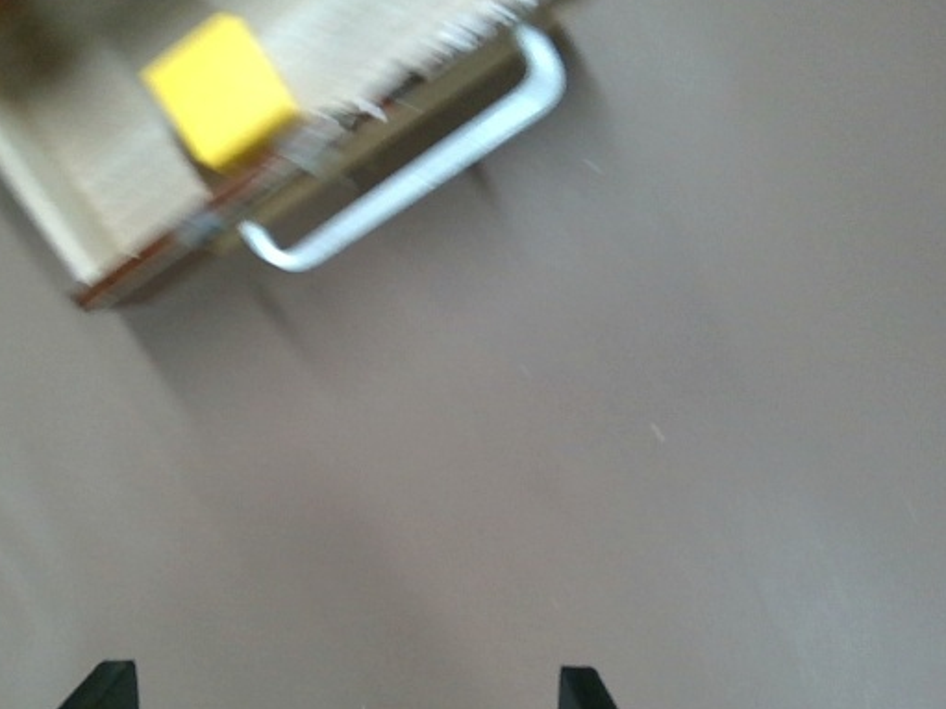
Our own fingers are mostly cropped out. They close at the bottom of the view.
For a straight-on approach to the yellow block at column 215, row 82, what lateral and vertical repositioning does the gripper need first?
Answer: left: 72 millimeters, up: 194 millimeters
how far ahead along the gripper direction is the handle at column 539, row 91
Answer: 191 millimeters
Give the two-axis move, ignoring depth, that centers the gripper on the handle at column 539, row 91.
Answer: right: 76 millimeters, up: 193 millimeters
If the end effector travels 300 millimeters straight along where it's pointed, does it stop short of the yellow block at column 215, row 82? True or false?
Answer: false
